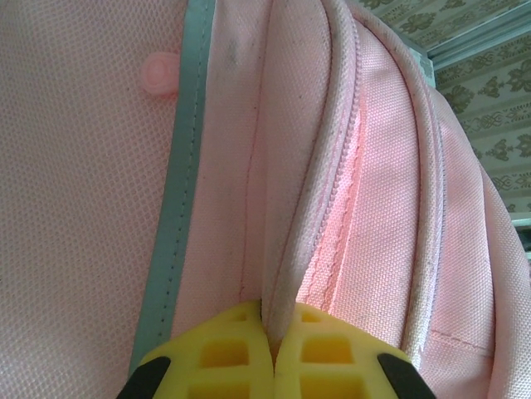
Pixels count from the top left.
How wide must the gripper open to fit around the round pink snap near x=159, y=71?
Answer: Roughly 11 mm.
